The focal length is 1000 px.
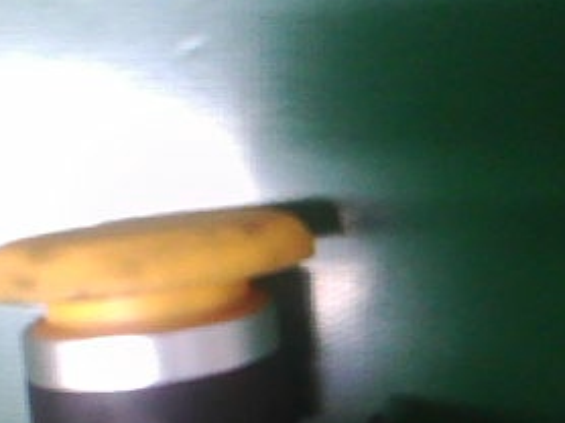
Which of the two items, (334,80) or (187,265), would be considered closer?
(187,265)

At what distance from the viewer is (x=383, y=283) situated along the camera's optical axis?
126 millimetres

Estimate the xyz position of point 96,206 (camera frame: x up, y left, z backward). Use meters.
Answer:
(0.001, 0.024, -0.129)

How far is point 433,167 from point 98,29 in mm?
46

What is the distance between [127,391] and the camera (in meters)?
0.094

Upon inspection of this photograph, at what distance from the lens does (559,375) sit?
0.125m

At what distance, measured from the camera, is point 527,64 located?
12.4cm

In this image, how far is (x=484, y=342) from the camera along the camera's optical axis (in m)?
0.126

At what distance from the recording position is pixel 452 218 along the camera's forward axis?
0.125 m

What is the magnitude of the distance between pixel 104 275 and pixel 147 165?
0.119ft

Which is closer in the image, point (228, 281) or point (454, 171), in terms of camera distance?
point (228, 281)

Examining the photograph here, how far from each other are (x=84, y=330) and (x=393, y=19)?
55mm

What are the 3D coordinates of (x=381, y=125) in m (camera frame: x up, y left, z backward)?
(0.011, -0.012, -0.126)

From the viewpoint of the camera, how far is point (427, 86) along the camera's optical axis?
0.125 m

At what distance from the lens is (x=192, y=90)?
0.417ft

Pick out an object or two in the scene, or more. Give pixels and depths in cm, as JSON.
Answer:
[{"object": "orange cap", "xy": [139, 263], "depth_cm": 9.4}]
